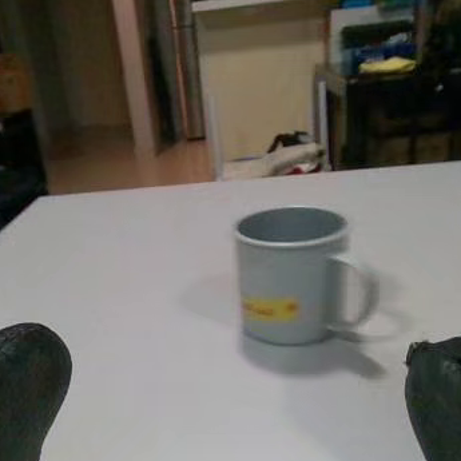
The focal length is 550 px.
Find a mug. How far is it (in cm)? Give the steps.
Location: (294, 275)
Edge pixels: (240, 280), (365, 269)
Size in pixels = sqrt((365 - 240)**2 + (280 - 269)**2) = 125 px
Real size ~ 8.1 cm
Distance from the camera = focal length * real size / size in pixels = 550 * 8.1 / 125 = 35.6 cm
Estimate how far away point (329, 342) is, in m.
0.37
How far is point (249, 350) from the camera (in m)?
0.38
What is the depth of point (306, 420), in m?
0.31
